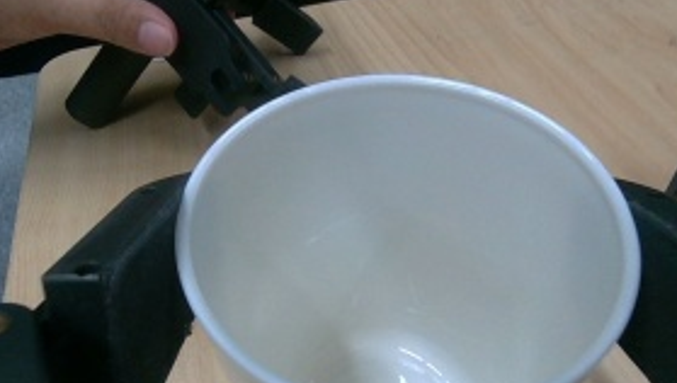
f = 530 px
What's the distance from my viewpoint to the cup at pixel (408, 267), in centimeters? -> Roughly 14.3 cm from the viewpoint.
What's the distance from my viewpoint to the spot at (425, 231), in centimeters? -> Roughly 13.4 cm from the viewpoint.
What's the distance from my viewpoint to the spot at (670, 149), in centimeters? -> Roughly 26.9 cm from the viewpoint.
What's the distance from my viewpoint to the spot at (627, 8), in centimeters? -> Roughly 37.9 cm from the viewpoint.
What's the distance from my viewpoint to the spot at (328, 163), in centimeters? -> Roughly 11.8 cm from the viewpoint.
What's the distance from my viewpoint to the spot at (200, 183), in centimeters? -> Roughly 8.7 cm from the viewpoint.
